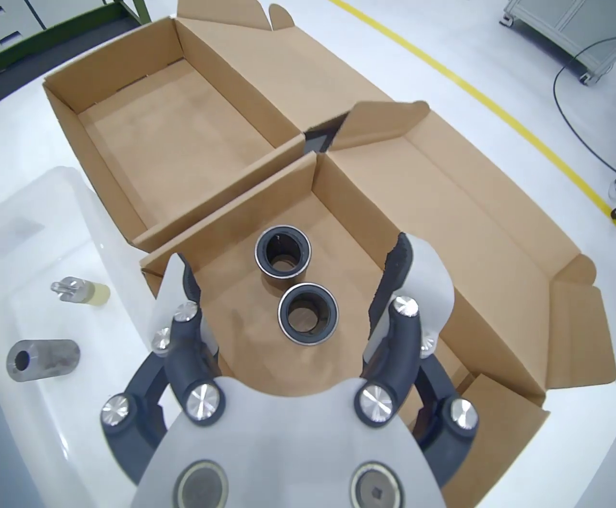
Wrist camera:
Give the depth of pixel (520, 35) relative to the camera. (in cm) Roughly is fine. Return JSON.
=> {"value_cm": 167}
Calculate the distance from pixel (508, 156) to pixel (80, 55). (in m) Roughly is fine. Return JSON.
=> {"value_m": 1.87}
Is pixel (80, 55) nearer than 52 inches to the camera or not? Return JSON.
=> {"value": true}
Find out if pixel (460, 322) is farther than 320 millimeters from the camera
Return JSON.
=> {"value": false}
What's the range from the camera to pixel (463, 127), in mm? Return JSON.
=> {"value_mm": 1176}
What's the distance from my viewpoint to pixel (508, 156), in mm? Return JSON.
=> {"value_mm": 1134}
